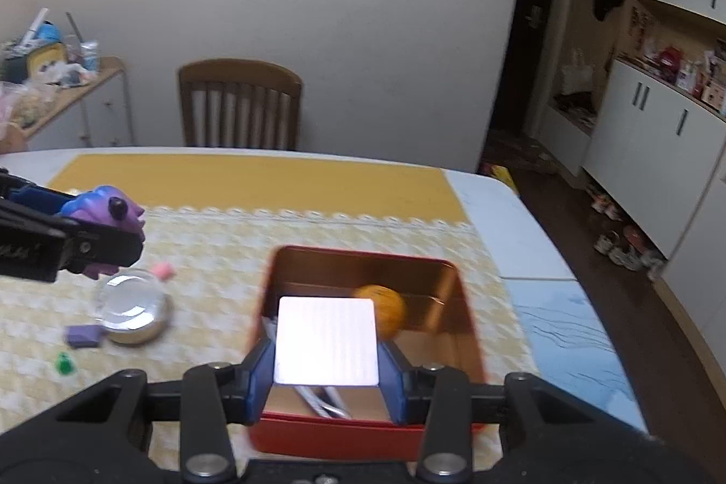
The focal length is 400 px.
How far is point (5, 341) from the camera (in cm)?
32.4
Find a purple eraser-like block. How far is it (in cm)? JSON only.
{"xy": [79, 335], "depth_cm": 33.4}
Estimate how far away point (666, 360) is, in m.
1.264
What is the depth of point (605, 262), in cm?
177.9
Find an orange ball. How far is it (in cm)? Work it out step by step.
Pixel: (388, 304)
Endpoints: (370, 285), (398, 331)
Size in pixels = sqrt((398 - 370)^2 + (331 - 285)^2) = 54 px
True size ≈ 4.8 cm
Distance = focal length * true size / size in pixels = 400 * 4.8 / 54 = 35.6 cm
